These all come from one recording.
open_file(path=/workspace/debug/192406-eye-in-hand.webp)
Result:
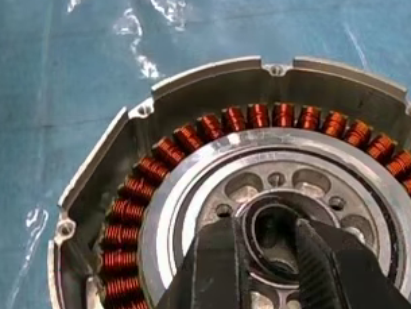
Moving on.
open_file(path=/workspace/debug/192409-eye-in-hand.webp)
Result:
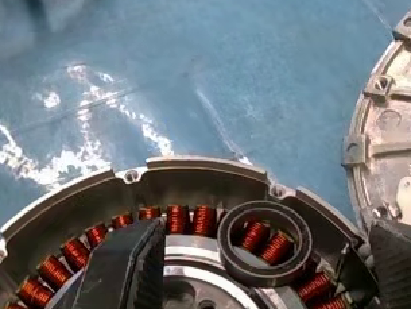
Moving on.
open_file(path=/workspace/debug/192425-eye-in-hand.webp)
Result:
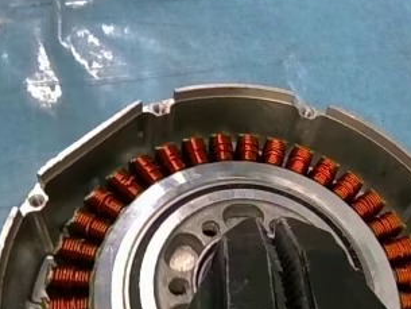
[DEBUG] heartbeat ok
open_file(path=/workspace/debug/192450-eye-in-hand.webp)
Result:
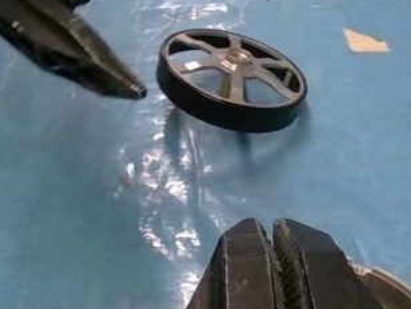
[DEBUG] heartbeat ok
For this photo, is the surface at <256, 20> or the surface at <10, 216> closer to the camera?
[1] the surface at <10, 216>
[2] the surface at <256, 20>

[1]

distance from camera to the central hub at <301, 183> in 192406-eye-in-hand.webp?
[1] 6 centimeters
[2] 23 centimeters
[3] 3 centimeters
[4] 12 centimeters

[4]

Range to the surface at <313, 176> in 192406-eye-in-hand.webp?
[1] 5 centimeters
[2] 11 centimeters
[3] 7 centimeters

[2]

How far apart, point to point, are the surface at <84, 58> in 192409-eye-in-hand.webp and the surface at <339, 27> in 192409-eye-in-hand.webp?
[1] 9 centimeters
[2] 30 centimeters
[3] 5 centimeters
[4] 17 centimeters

[1]

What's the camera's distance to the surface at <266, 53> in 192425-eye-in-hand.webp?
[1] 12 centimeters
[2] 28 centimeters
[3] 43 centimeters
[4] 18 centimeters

[4]

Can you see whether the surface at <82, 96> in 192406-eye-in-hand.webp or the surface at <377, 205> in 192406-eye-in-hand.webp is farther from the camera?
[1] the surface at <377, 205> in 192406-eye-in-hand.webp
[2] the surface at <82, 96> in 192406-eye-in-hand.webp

[2]

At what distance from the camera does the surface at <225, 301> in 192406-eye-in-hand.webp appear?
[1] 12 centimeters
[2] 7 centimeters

[2]

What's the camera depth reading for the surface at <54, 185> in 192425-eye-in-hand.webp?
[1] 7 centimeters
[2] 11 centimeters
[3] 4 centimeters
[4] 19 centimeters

[2]

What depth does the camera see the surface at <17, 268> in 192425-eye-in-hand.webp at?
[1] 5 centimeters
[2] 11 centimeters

[2]

